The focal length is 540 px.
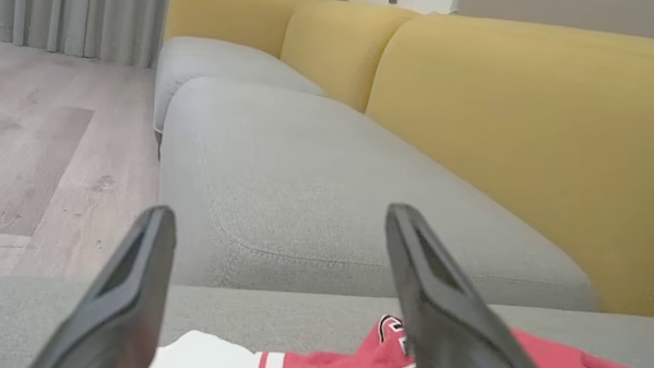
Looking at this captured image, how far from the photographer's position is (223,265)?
0.589m

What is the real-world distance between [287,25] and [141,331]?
2.768m

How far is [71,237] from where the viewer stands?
45.08 inches

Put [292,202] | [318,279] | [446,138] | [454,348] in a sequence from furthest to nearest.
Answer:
[446,138], [292,202], [318,279], [454,348]

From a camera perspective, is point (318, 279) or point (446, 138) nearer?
point (318, 279)

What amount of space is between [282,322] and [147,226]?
303 mm

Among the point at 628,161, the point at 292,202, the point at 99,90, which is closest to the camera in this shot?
the point at 292,202

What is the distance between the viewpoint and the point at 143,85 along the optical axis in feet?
9.420

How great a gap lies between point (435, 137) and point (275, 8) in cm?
166.2

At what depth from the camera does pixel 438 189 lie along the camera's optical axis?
0.876 m

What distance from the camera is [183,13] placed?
103.67 inches

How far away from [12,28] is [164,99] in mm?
2092

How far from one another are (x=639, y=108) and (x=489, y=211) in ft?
0.841

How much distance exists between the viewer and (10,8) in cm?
307.8

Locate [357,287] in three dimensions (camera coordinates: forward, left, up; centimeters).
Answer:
(61.5, -3.3, -11.8)

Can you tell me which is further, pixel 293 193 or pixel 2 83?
pixel 2 83

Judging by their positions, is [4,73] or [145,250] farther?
[4,73]

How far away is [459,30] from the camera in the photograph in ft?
4.419

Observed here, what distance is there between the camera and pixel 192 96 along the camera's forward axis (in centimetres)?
129.0

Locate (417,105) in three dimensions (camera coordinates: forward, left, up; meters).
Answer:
(1.422, -0.233, 0.206)

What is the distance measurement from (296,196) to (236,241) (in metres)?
0.126

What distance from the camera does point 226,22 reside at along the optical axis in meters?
2.666

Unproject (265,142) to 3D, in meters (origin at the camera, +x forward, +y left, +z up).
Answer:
(0.906, 0.105, 0.071)
